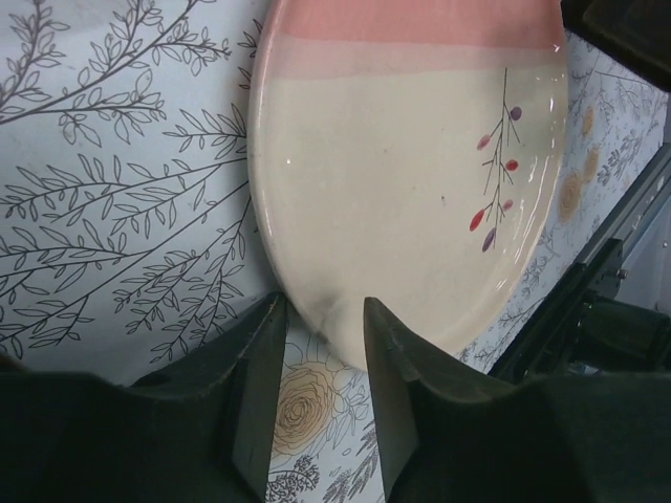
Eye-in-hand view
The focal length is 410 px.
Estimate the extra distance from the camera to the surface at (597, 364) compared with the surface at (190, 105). 8.9 in.
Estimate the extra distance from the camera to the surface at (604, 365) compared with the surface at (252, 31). 8.5 in.
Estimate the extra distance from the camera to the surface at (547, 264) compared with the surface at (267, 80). 7.4 in.
